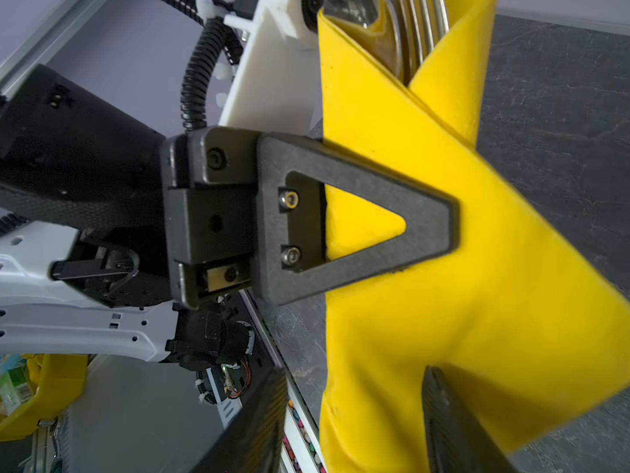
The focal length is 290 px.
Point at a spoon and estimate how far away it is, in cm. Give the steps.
Pixel: (358, 8)
Edge pixels: (357, 42), (391, 2)
Apparent span = √((391 − 357)² + (42 − 2)²) = 52 px
True span ≈ 1.7 cm
Distance from the camera = focal length × true span ÷ apparent span = 290 × 1.7 ÷ 52 = 9.5 cm
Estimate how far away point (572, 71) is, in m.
0.46
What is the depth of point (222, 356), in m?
0.45
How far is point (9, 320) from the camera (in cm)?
28.2
